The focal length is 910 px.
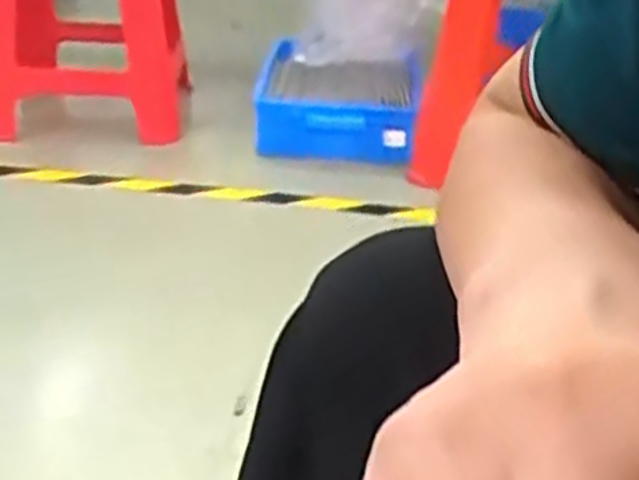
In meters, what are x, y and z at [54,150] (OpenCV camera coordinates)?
(-0.567, -0.191, 1.972)

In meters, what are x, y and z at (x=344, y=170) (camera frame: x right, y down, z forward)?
(0.045, -0.122, 1.609)

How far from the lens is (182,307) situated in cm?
153.2

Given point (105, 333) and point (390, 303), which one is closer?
point (390, 303)

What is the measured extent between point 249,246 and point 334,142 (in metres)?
0.237

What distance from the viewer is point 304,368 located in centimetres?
43.1

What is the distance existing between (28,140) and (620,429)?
6.328 feet

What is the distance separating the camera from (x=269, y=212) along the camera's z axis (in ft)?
5.166

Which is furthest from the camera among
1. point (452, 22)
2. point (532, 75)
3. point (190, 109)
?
point (190, 109)

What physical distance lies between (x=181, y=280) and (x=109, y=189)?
12.03 inches

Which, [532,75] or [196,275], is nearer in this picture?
[532,75]

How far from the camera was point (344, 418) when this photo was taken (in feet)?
1.491

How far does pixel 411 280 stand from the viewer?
1.410 ft

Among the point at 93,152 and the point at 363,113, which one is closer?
the point at 363,113

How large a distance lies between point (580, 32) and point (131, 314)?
1220 millimetres

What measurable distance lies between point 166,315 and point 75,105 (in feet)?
1.846

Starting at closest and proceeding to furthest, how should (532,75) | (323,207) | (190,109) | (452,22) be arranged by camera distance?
(532,75) < (452,22) < (323,207) < (190,109)

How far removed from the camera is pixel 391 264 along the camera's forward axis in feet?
1.400

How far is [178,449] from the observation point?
1.077m

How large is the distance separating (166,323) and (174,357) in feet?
0.256

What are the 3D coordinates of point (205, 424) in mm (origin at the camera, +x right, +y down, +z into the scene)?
(-133, 216, 1072)

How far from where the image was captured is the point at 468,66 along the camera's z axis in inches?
57.78

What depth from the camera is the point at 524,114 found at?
0.373m
